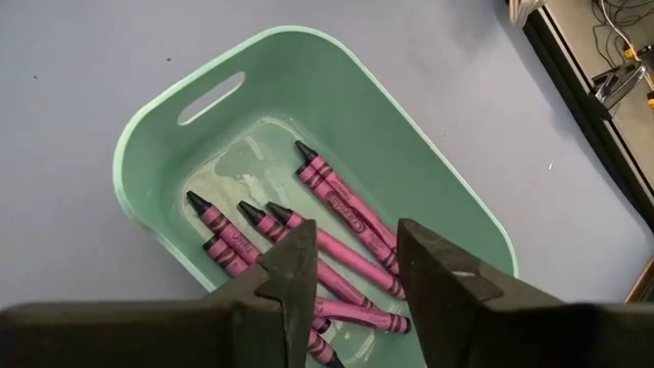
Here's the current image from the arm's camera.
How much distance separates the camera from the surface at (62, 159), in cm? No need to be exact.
14 cm
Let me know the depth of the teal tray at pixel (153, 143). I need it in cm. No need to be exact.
12 cm
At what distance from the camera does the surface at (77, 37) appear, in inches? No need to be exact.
6 in
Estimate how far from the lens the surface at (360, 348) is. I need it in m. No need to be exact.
0.17 m
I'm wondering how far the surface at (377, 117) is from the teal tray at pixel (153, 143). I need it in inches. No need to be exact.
4 in
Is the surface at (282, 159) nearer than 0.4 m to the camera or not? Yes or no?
yes
